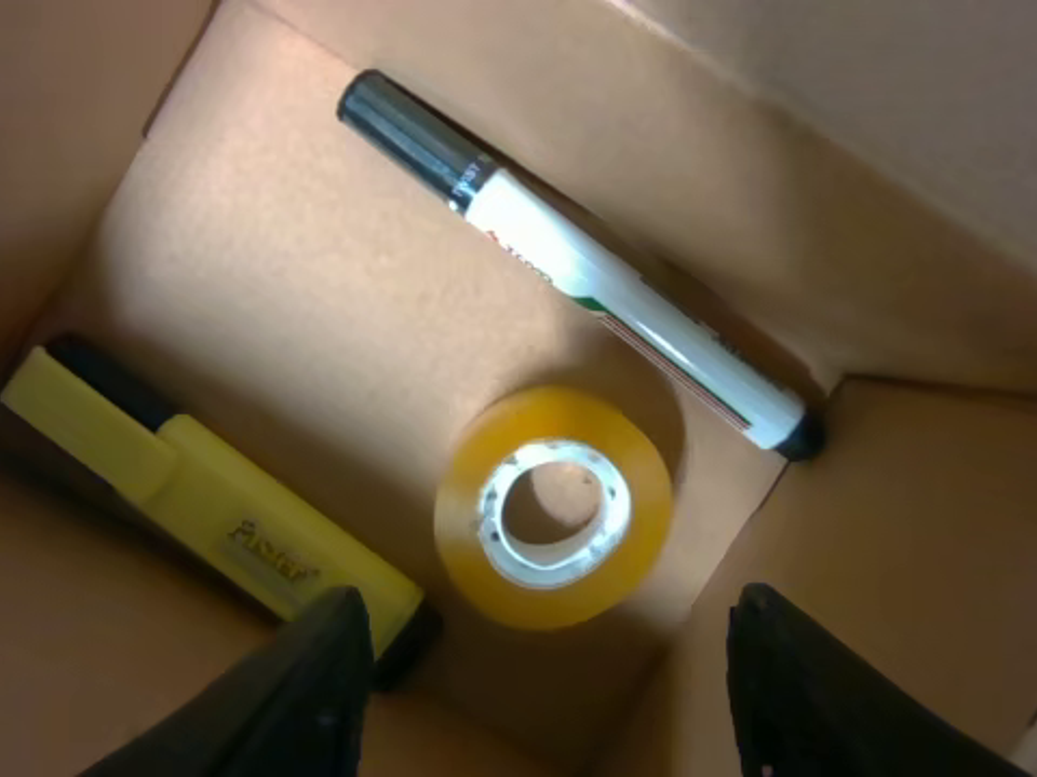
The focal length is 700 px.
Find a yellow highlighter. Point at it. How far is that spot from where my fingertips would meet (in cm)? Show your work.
Where the fingertips would meet: pixel (545, 642), depth ≈ 9.5 cm
Yellow highlighter: pixel (191, 484), depth ≈ 16.6 cm
Ahead = object depth - fingertip depth = 16.6 - 9.5 = 7.1 cm
Right of the fingertips ≈ -8.4 cm
Down from the fingertips ≈ -1.1 cm
Straight-line distance = sqrt(ahead^2 + right^2 + down^2) = sqrt(7.1^2 + (-8.4)^2 + (-1.1)^2) = 11.1 cm
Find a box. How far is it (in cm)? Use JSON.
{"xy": [882, 234], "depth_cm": 9.8}
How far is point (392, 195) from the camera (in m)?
0.174
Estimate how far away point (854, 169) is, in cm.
8.7
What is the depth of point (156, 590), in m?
0.159
